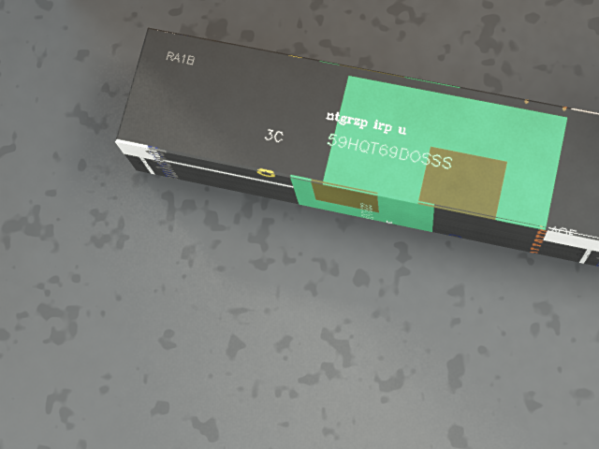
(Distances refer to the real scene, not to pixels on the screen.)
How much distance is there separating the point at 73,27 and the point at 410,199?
0.515 ft

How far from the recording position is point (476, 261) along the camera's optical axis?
43.2 cm

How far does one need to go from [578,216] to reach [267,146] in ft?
0.351

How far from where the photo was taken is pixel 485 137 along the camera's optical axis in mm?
407

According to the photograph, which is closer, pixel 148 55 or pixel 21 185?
pixel 148 55

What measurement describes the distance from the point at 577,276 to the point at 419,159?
74 mm

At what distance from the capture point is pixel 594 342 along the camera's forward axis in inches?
16.59

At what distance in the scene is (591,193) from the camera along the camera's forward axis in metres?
0.399

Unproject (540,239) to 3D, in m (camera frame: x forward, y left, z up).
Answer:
(0.411, -0.082, -0.005)

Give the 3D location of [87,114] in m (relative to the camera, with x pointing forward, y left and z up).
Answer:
(0.460, 0.081, 0.042)

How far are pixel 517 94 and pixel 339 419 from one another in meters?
0.136

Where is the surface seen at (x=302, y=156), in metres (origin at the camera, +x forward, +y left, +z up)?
(0.411, -0.001, 0.023)

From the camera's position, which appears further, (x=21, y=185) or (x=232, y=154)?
(x=21, y=185)

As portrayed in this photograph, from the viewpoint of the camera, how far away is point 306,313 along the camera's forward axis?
43.3 centimetres

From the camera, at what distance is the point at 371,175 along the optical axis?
1.335 ft

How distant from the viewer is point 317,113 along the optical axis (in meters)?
0.414

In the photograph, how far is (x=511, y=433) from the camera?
0.416 meters

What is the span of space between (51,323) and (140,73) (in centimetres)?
9.7

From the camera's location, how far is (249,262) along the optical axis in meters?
0.440

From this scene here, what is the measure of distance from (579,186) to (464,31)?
0.287 ft
